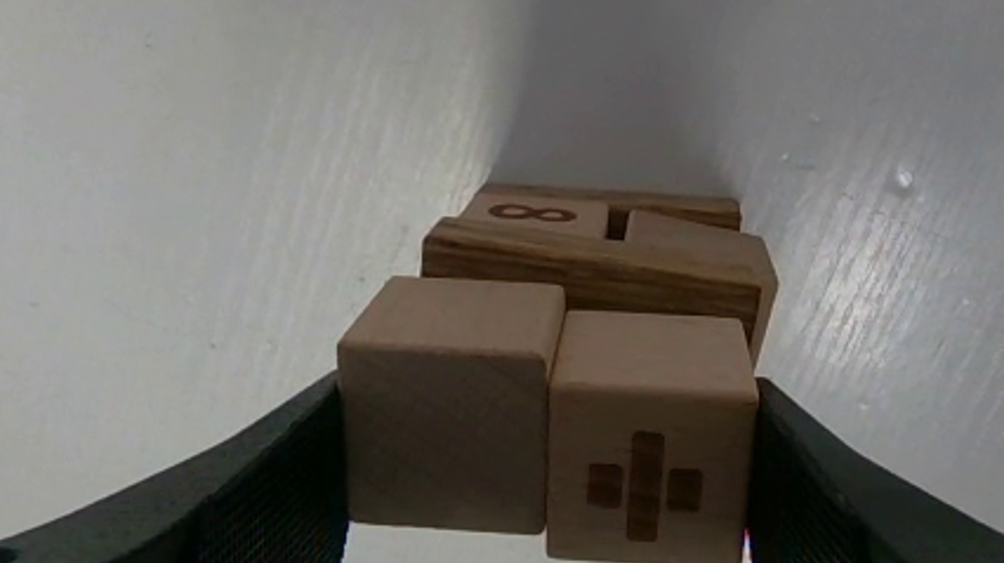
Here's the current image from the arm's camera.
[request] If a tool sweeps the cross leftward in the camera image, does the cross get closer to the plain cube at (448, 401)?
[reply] yes
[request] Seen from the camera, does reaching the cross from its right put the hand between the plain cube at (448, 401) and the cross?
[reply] no
